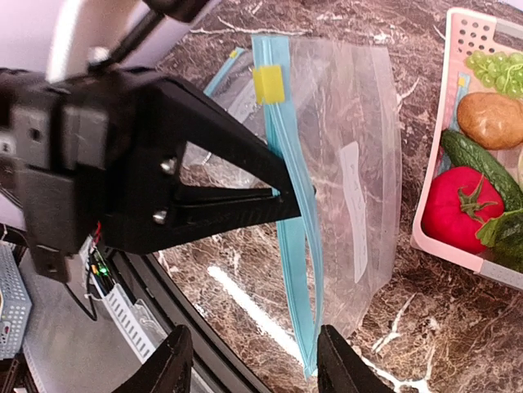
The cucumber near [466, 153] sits 26.8 centimetres from the gripper's fingertips.
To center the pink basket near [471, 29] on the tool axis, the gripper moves 26.4 centimetres right and 17.4 centimetres up.
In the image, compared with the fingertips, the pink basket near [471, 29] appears higher.
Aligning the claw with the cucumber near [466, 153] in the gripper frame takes 21.3 centimetres right and 3.0 centimetres up.
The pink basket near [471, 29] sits 39.3 centimetres from the gripper's fingertips.
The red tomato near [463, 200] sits 20.2 centimetres from the gripper's fingertips.
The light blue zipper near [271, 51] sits 10.6 centimetres from the gripper's fingertips.
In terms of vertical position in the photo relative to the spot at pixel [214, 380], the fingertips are further up.
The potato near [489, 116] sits 29.3 centimetres from the gripper's fingertips.
